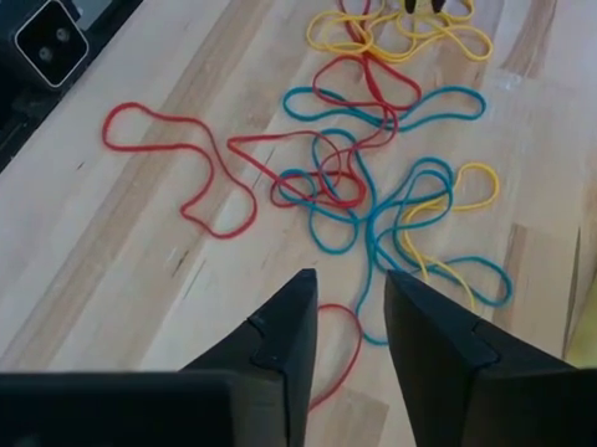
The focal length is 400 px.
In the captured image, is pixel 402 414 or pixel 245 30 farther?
pixel 245 30

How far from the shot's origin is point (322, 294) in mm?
240

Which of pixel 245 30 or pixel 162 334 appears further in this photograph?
pixel 245 30

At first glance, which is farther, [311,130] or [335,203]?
[311,130]

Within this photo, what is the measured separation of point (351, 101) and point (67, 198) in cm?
20.0

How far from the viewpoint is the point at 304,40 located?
1.034ft

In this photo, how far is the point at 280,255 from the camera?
0.815ft

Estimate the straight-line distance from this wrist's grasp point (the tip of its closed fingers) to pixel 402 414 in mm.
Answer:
142

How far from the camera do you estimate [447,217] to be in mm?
260

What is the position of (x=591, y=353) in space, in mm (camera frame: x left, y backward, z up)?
(-155, -205, -69)

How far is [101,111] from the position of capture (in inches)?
11.28

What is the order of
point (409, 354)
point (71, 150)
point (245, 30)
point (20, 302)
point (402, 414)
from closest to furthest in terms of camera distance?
point (409, 354) < point (402, 414) < point (20, 302) < point (71, 150) < point (245, 30)

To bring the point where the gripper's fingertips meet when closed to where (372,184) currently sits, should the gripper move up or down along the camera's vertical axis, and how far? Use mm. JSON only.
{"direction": "up", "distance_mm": 44}

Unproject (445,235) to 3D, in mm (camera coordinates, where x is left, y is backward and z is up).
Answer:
(-95, -255, -7)

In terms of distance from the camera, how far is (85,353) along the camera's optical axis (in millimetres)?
226

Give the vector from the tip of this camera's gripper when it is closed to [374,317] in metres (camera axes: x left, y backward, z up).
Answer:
(-0.029, -0.126, -0.037)

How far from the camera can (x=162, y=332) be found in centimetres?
23.1

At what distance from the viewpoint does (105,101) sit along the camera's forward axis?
290mm

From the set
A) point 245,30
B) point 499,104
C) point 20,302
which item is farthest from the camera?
point 245,30

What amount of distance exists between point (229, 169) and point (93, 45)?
0.479ft

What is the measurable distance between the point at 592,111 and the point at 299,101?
0.224m

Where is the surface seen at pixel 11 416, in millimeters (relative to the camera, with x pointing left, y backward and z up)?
(25, -36, -17)

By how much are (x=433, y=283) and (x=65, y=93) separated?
11.03 inches

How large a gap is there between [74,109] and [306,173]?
6.59 inches

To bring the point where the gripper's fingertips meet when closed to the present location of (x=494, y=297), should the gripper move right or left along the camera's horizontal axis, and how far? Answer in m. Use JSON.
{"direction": "right", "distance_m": 0.103}

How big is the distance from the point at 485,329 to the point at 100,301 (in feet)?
0.731

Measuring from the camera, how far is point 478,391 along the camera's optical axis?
0.194ft
